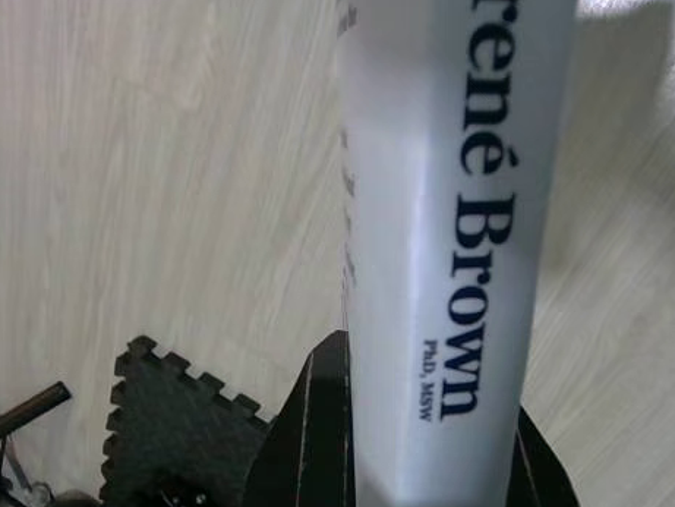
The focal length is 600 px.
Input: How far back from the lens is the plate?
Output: I can't answer that: there isn't a plate in the photo.
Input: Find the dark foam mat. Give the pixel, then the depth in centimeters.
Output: (174, 406), 75.6 centimeters
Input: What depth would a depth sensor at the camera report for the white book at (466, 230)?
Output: 5.3 centimeters
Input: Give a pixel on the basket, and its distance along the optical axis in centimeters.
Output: This photo doesn't show any basket.
